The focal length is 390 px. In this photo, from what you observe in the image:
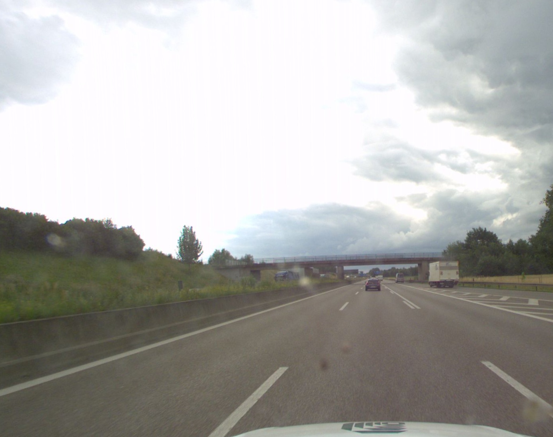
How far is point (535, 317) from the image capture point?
1171 centimetres

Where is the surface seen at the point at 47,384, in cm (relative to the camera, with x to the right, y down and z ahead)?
(-337, 254, 662)

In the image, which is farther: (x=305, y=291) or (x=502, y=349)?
(x=305, y=291)

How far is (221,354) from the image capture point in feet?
26.8

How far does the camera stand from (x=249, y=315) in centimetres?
1725

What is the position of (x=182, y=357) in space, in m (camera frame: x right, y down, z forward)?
(-1.83, 2.82, 8.27)

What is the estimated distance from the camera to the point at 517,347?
689cm

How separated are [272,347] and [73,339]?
382 centimetres

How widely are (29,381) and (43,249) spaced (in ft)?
184

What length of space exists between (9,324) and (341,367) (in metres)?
5.49

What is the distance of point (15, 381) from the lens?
7030mm

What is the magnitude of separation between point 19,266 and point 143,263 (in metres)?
26.6

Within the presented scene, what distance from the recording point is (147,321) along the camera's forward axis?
10.9 metres

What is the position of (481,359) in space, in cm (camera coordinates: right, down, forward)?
(363, 245, 605)

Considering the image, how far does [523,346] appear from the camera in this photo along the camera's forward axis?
6.91 metres

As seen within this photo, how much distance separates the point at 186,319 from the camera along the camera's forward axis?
1291 cm

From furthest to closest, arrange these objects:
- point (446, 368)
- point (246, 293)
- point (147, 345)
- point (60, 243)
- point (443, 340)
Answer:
point (60, 243) > point (246, 293) > point (147, 345) > point (443, 340) > point (446, 368)

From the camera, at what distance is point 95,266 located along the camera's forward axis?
201 feet

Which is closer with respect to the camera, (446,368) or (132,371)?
(446,368)

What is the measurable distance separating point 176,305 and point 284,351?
5464 millimetres

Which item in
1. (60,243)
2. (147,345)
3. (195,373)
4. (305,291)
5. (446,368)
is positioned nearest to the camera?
(446,368)

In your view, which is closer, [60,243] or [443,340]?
[443,340]

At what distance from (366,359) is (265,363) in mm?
1846
